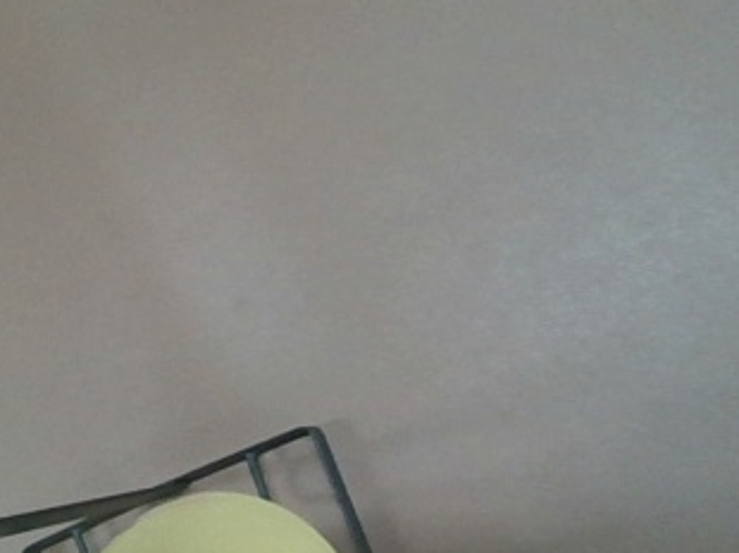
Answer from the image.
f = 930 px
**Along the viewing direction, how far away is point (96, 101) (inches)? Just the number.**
14.8

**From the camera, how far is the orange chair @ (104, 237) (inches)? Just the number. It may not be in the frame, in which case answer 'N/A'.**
N/A

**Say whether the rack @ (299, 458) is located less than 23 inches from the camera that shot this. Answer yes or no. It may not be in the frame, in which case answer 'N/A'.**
yes

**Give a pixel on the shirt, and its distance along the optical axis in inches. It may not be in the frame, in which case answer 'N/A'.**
N/A

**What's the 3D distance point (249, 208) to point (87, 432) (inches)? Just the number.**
4.3

